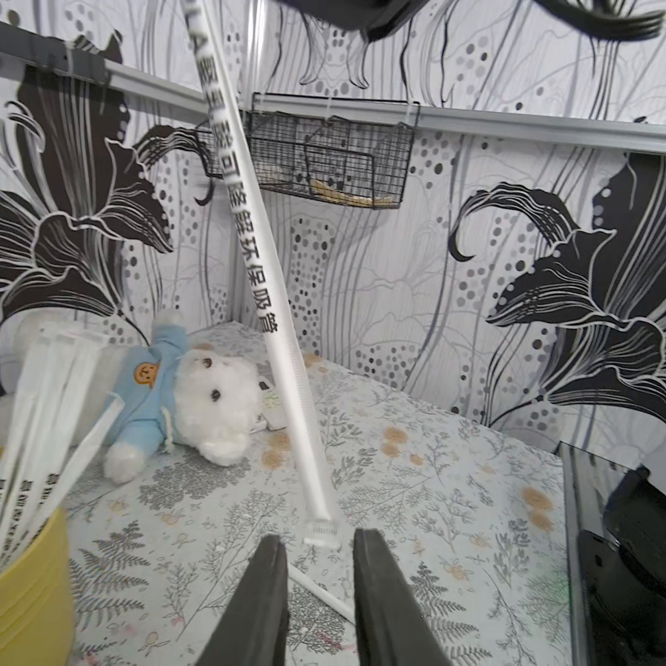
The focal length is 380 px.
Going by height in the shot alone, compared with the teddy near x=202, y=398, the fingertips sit lower.
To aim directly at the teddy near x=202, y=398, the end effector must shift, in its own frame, down.
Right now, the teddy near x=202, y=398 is 37.9 centimetres from the gripper tips.
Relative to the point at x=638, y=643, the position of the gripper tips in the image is higher.
